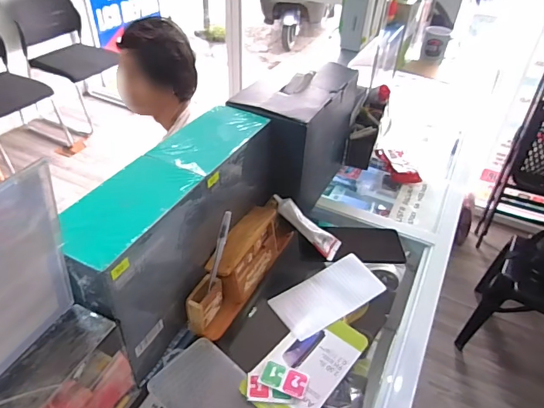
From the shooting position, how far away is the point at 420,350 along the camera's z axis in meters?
0.535

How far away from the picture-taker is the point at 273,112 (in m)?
0.594

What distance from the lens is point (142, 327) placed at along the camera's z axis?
1.508 feet

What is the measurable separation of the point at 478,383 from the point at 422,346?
1.271 meters

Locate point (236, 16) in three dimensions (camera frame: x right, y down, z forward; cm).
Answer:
(-20.6, -108.6, 242.6)

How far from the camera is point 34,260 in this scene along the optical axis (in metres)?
0.319

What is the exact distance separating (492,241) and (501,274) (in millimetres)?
633

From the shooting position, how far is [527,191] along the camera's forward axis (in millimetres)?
2218

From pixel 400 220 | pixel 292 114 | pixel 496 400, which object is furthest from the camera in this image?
pixel 496 400

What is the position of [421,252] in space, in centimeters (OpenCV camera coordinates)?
(24.8, 8.0, 69.3)

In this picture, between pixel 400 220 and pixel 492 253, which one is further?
pixel 492 253

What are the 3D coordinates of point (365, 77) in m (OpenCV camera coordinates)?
(0.209, -0.283, 0.933)

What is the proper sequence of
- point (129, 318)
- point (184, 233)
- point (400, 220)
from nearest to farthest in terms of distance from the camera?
point (129, 318) < point (184, 233) < point (400, 220)

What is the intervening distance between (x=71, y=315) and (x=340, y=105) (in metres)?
0.492

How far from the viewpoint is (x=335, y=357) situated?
524 mm

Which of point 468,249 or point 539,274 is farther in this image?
point 468,249

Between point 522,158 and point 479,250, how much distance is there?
1.645 feet

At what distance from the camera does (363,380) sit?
73.7 cm

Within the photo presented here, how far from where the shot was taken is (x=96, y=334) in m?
0.382

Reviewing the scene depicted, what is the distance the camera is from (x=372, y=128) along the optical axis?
78.9 centimetres

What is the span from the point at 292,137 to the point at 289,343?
281 millimetres

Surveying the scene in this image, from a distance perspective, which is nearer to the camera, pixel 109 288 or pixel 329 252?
pixel 109 288

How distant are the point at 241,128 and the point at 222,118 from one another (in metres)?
0.034
